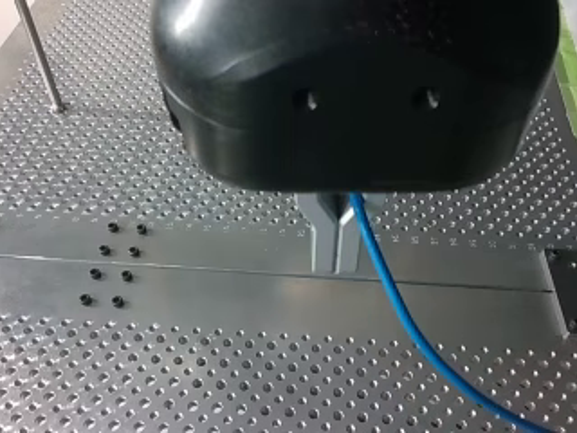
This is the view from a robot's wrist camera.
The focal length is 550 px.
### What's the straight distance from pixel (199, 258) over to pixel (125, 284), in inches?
about 2.9 inches

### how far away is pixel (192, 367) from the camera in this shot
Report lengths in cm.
about 47.3 centimetres

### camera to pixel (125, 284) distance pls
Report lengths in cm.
about 53.1 centimetres

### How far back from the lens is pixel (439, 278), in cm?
about 54.0 centimetres

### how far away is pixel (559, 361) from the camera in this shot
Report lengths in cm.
about 48.1 centimetres

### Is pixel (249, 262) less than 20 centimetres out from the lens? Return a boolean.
false

